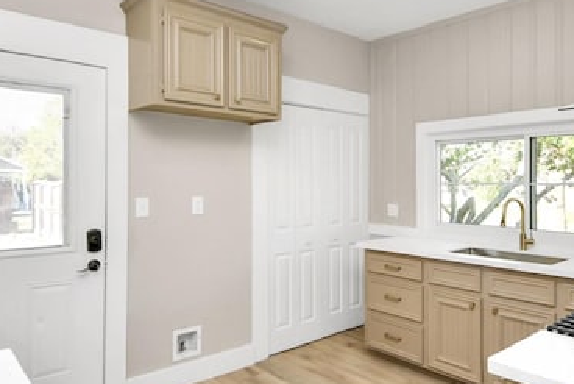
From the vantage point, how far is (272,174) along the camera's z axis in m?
3.53

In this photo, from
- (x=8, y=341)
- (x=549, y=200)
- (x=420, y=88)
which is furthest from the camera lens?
(x=420, y=88)

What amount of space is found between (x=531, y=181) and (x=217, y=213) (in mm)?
2239

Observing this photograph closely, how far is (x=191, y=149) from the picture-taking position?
310 cm

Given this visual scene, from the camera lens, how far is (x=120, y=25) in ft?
9.25

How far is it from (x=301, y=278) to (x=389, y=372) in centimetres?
100

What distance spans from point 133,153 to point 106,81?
0.43m

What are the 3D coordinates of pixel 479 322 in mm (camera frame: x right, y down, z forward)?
(1207, 813, 2724)

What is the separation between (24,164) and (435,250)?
8.30 feet

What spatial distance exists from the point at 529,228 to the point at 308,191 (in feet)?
5.64

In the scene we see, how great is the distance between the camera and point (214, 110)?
2.82 metres

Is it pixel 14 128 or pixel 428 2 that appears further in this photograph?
pixel 428 2

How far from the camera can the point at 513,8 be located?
121 inches

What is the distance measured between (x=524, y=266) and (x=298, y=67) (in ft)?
7.36

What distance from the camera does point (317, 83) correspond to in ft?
12.3

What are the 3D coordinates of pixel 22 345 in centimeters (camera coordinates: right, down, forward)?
(-134, 79, 256)

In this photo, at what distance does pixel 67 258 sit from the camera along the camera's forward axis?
268 cm

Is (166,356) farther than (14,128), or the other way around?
(166,356)

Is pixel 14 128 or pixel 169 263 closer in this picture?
pixel 14 128

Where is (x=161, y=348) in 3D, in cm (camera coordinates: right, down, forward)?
(-76, 98, 300)

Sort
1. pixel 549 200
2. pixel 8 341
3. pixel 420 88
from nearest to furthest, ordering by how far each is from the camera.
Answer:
pixel 8 341
pixel 549 200
pixel 420 88

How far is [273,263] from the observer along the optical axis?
356 centimetres

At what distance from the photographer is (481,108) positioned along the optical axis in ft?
10.8
